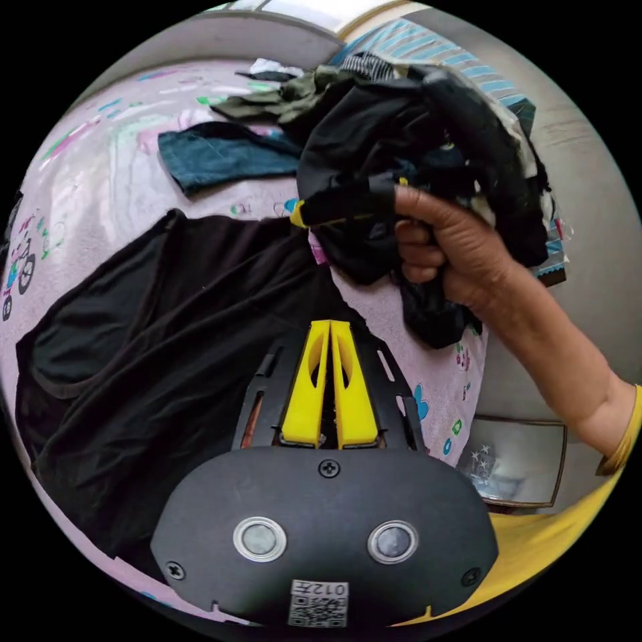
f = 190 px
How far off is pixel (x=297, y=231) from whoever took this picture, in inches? Approximately 8.7 inches
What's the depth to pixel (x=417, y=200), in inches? Approximately 3.7 inches
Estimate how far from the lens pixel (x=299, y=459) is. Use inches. Approximately 1.9 inches
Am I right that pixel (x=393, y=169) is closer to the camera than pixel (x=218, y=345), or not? No
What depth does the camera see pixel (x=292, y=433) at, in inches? Approximately 2.4 inches
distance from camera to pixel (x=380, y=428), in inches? Approximately 2.5 inches
